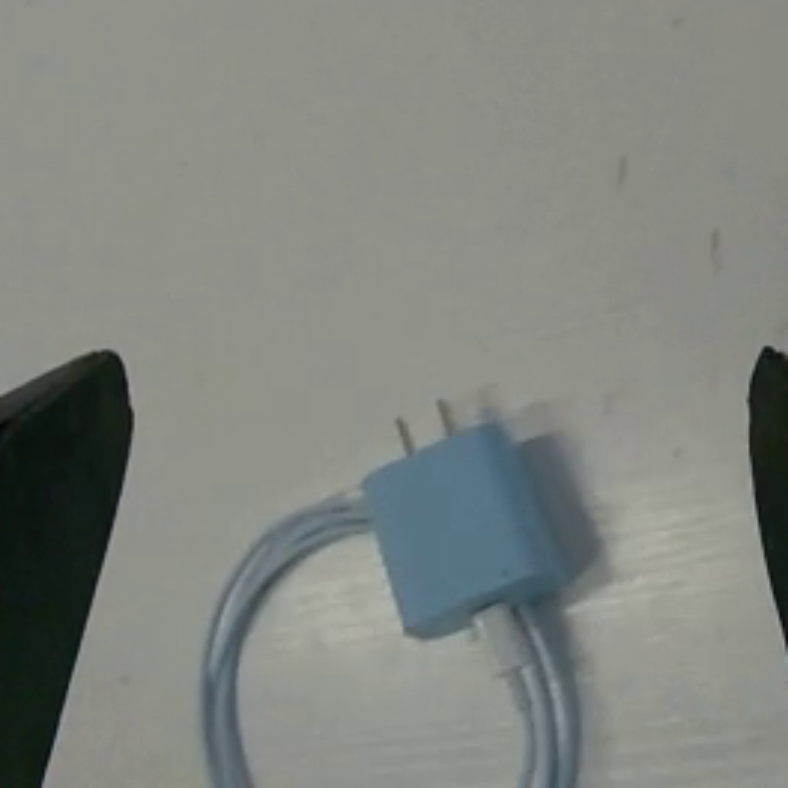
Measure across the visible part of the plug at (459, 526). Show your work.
Actual size ≈ 4.5 cm
Endpoints: (430, 446), (490, 608)
Size in the image = √((490 − 430)² + (608 − 446)²) = 173 px
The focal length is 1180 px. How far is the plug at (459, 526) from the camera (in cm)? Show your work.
Depth = focal length × actual size ÷ size in the image = 1180 × 4.5 ÷ 173 = 30.7 cm
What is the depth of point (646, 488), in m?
0.308
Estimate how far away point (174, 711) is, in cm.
35.5
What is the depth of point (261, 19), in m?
0.426
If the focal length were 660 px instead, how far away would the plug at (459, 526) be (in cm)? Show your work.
Depth = focal length × actual size ÷ size in the image = 660 × 4.5 ÷ 173 = 17.2 cm
